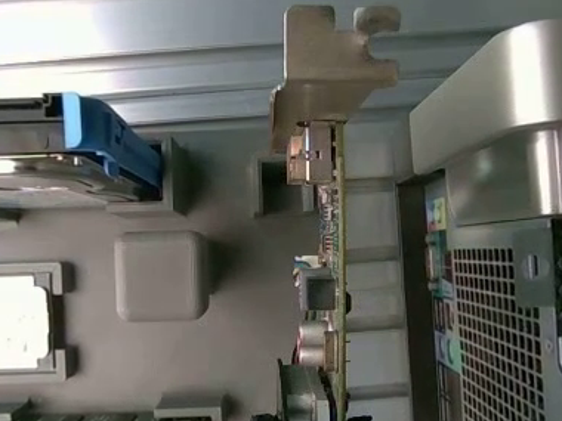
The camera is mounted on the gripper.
Camera-to-spot at pixel <405, 92> range? Report lengths in meters. Just the number.
0.34

How far from the camera would you say the spot at pixel <98, 15> is? Report lengths in meters. Just the number.
0.34

Is the spot at pixel <46, 195> in excess of 0.44 meters from the lens? (Y/N)
N

Would you say the spot at pixel <55, 9> or the spot at pixel <488, 173> is farther from the camera?
spot at pixel <55, 9>

The spot at pixel <187, 0> is how far from the camera? Report lengths in meters. Just the number.
0.34

